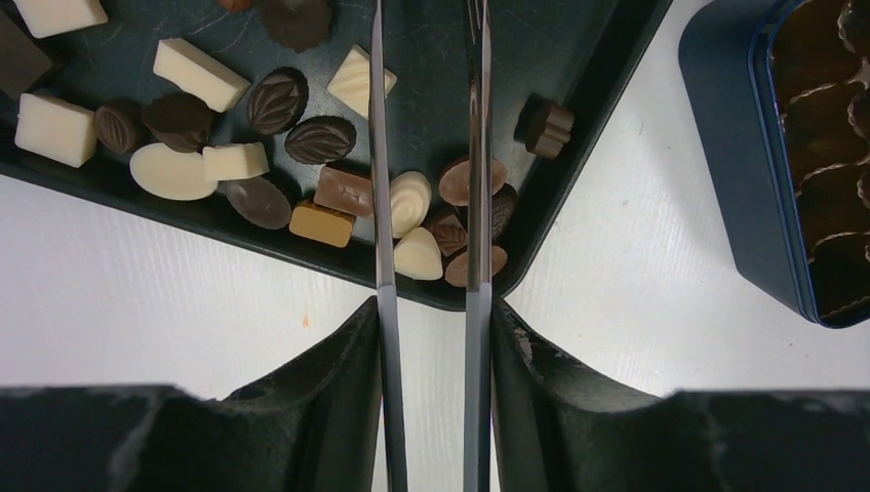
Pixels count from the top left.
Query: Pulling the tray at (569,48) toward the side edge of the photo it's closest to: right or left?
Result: right
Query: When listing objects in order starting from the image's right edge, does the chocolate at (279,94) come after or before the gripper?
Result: after
